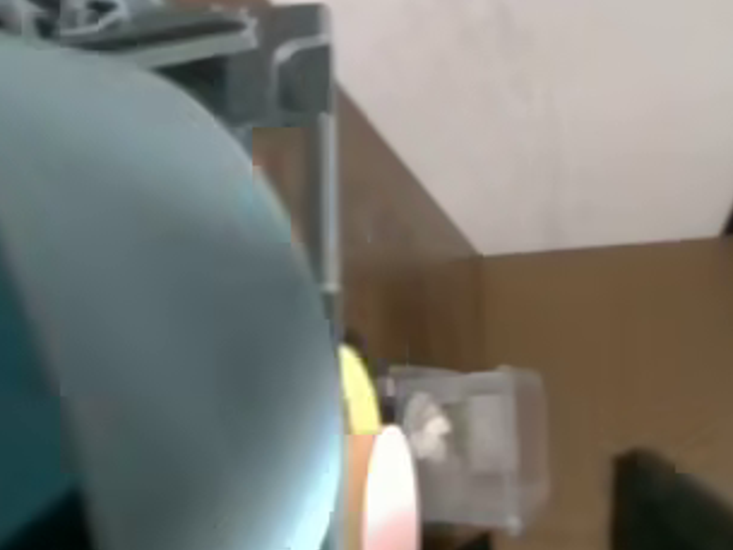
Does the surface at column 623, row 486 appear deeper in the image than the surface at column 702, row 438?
No.
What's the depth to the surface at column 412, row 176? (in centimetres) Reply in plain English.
The depth is 84.2 centimeters.
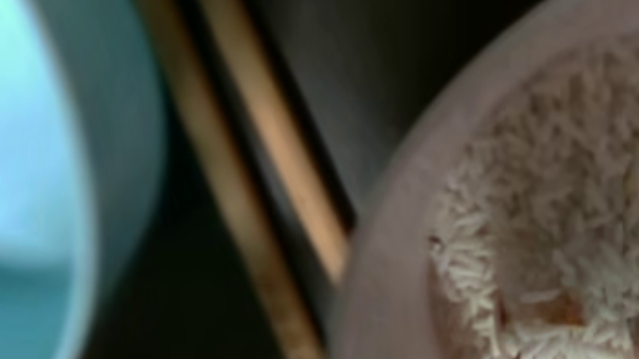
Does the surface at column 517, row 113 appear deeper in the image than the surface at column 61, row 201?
No.
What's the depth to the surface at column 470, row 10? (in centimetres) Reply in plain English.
The depth is 10.9 centimeters.
